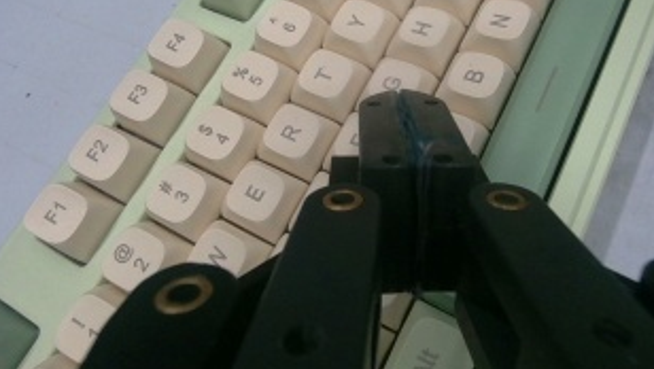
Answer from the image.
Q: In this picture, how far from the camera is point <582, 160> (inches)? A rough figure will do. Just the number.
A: 4
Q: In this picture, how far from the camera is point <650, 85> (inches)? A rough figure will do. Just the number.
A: 5
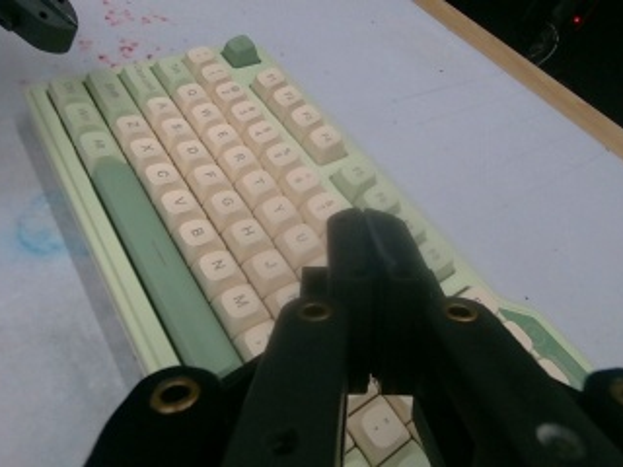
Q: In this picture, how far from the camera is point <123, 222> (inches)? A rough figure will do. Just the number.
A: 7
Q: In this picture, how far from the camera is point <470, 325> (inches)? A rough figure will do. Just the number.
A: 3
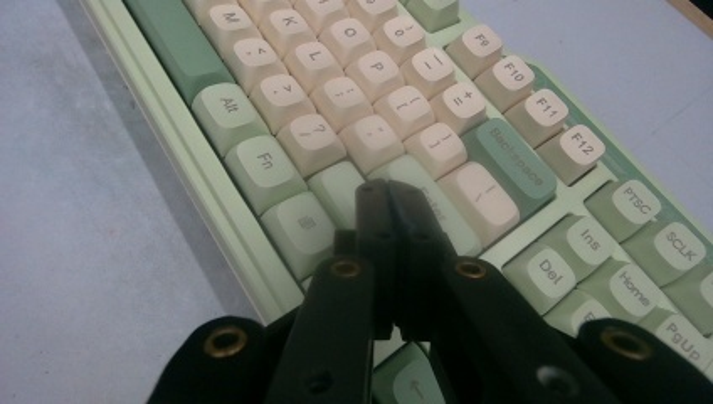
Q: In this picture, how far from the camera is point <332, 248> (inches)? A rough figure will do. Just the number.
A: 4
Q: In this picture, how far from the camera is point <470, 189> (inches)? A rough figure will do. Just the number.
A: 5
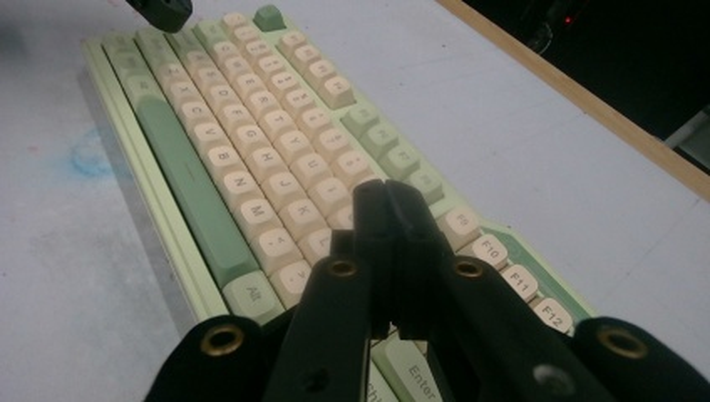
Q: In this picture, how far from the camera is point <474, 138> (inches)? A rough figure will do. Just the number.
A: 12
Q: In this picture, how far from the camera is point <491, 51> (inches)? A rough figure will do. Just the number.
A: 16
